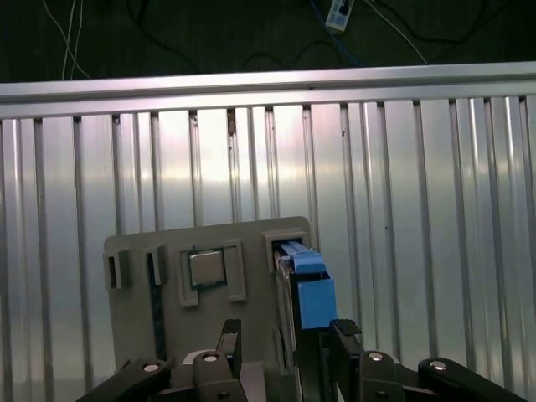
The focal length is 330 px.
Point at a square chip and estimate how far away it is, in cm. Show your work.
Location: (207, 268)
Edge pixels: (205, 250), (208, 285)
Span in the image = sqrt((208 - 205)^2 + (285 - 250)^2) = 35 px
Actual span: about 3.4 cm
Depth = focal length * actual span / span in the image = 330 * 3.4 / 35 = 32.1 cm
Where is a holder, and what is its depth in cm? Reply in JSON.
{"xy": [261, 322], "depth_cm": 33.4}
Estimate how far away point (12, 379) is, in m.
0.332
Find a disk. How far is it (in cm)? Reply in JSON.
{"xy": [306, 289], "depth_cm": 18.5}
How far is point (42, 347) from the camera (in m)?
0.334
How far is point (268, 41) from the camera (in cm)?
119.7
